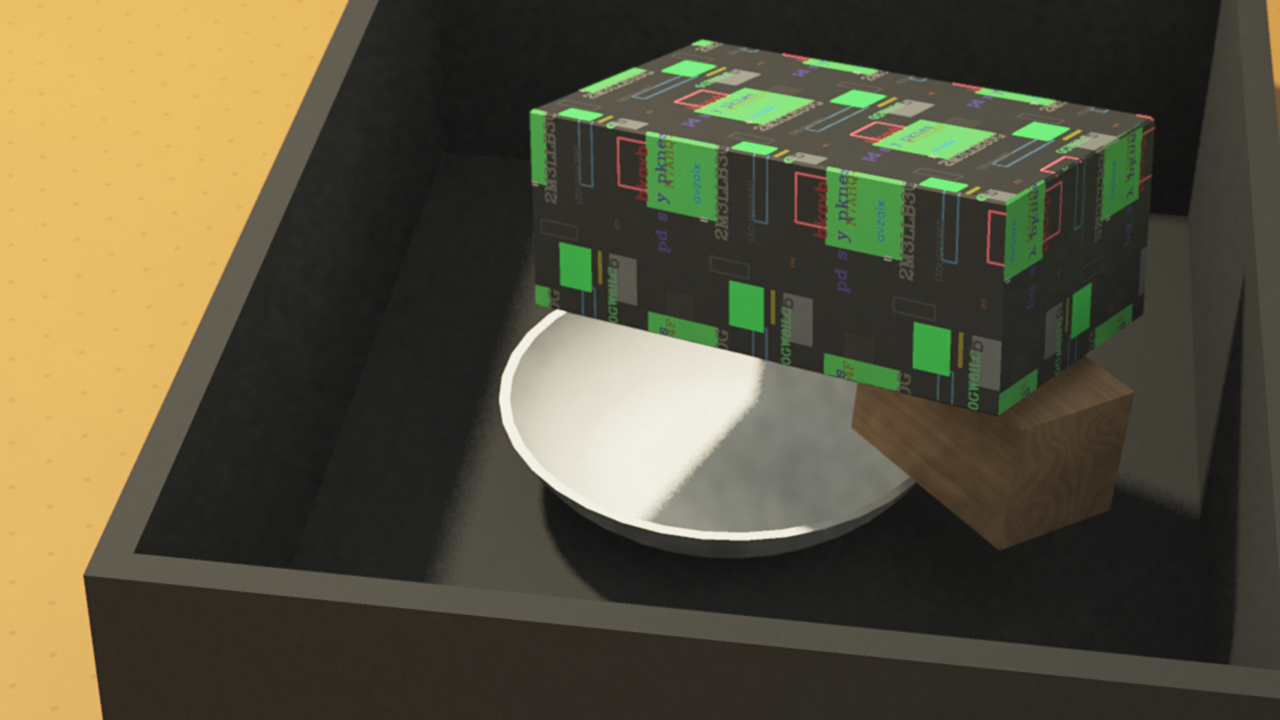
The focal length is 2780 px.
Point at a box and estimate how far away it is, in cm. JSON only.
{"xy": [844, 220], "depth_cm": 77.4}
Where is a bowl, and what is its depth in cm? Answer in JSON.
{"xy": [691, 441], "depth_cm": 91.1}
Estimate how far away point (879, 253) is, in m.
0.771
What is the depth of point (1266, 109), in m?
0.867
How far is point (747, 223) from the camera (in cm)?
79.4
